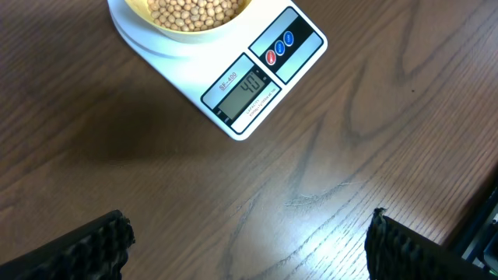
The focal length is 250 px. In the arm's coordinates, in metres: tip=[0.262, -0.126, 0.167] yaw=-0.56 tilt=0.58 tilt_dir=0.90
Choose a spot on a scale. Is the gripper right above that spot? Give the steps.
Scale: pixel (236, 73)
Where the gripper would land: (238, 191)
Gap right in the image ≈ -0.005 m
Gap up in the image ≈ 0.122 m
Image right, in the arm's axes = (cos(yaw), sin(yaw)) = (cos(-0.56), sin(-0.56)) = (0.847, -0.531)
Image up, in the arm's axes = (-sin(yaw), cos(yaw)) = (0.531, 0.847)
Move = gap right × image right + gap up × image up = -0.005 × (0.847, -0.531) + 0.122 × (0.531, 0.847) = (0.061, 0.106) m
New position = tip + move = (0.262, -0.126) + (0.061, 0.106) = (0.323, -0.020) m
Length of the move = √(0.061² + 0.106²) = 0.122 m
Lined up (within 0.02 m)? 0.122 ≥ 0.02, so no
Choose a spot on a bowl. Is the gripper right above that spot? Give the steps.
Bowl: pixel (198, 37)
Where the gripper would land: (238, 191)
Gap right in the image ≈ -0.039 m
Gap up in the image ≈ 0.138 m
Image right, in the arm's axes = (cos(yaw), sin(yaw)) = (cos(-0.56), sin(-0.56)) = (0.847, -0.531)
Image up, in the arm's axes = (-sin(yaw), cos(yaw)) = (0.531, 0.847)
Move = gap right × image right + gap up × image up = -0.039 × (0.847, -0.531) + 0.138 × (0.531, 0.847) = (0.040, 0.138) m
New position = tip + move = (0.262, -0.126) + (0.040, 0.138) = (0.302, 0.012) m
Length of the move = √(0.040² + 0.138²) = 0.144 m
Lined up (within 0.02 m)? 0.144 ≥ 0.02, so no
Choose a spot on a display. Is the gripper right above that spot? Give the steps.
Display: pixel (250, 88)
Where the gripper would land: (238, 191)
Gap right in the image ≈ 0.010 m
Gap up in the image ≈ 0.108 m
Image right, in the arm's axes = (cos(yaw), sin(yaw)) = (cos(-0.56), sin(-0.56)) = (0.847, -0.531)
Image up, in the arm's axes = (-sin(yaw), cos(yaw)) = (0.531, 0.847)
Move = gap right × image right + gap up × image up = 0.010 × (0.847, -0.531) + 0.108 × (0.531, 0.847) = (0.066, 0.086) m
New position = tip + move = (0.262, -0.126) + (0.066, 0.086) = (0.328, -0.040) m
Length of the move = √(0.066² + 0.086²) = 0.108 m
Lined up (within 0.02 m)? 0.108 ≥ 0.02, so no
